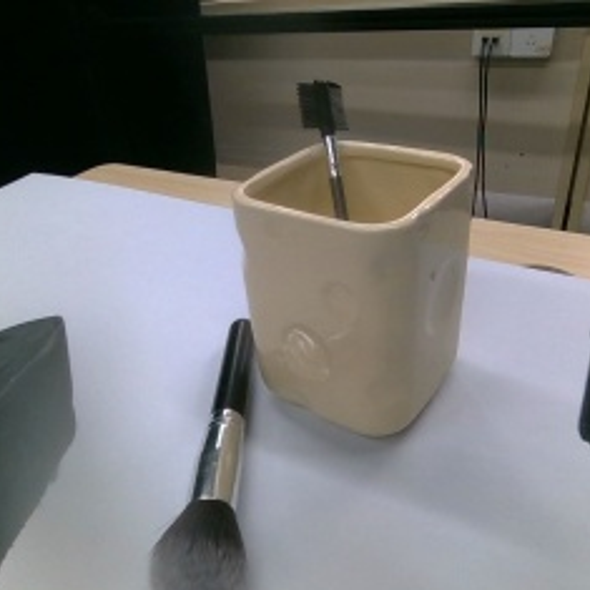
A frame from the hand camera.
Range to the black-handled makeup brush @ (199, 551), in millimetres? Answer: About 184 millimetres.
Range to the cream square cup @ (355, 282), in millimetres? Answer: About 198 millimetres.
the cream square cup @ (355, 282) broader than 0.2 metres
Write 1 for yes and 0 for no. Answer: 0
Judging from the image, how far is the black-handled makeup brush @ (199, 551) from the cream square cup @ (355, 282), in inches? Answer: About 4.2 inches.
